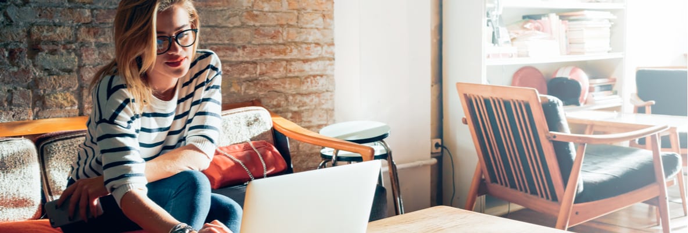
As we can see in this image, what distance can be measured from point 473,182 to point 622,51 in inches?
61.5

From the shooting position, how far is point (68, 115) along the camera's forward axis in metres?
2.35

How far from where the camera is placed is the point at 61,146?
7.01ft

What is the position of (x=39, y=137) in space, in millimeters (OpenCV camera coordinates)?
(-1063, 74, 2139)

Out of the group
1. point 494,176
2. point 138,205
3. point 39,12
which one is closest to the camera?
point 138,205

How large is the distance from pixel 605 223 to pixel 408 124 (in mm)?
1126

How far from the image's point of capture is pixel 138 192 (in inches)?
52.6

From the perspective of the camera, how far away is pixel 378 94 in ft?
10.1

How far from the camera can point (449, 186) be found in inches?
135

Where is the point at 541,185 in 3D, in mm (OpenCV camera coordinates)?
(823, 287, 2559)

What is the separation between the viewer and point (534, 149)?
2506 mm

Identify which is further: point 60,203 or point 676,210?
point 676,210

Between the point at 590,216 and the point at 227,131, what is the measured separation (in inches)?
59.3

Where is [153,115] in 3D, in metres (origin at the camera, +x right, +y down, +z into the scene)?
(-0.50, 0.00, 1.60)

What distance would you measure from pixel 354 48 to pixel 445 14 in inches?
24.0

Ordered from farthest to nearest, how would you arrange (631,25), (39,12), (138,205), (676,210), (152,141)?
(631,25) > (676,210) > (39,12) > (152,141) > (138,205)

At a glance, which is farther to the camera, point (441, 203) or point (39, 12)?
point (441, 203)

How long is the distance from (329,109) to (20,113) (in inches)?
52.1

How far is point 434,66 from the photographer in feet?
11.0

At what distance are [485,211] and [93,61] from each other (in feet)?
6.98

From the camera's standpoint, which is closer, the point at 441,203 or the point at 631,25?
the point at 441,203

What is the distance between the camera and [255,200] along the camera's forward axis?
3.12ft

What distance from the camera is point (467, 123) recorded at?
9.42 feet
